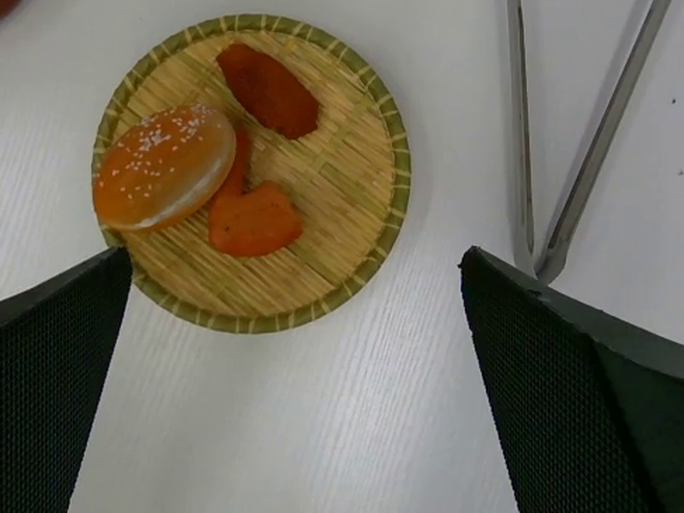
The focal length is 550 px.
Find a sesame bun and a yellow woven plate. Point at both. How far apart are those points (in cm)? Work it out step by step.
Sesame bun: pixel (163, 169), depth ≈ 27.1 cm
Yellow woven plate: pixel (344, 174), depth ≈ 31.5 cm
Gap across the image ≈ 9.2 cm
Depth gap = 31.5 − 27.1 = 4.4 cm
Distance = √(gap across the image² + depth gap²) = √(9.2² + 4.4²) = 10.2 cm
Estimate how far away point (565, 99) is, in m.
0.325
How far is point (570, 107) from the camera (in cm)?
32.5
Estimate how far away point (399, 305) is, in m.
0.319
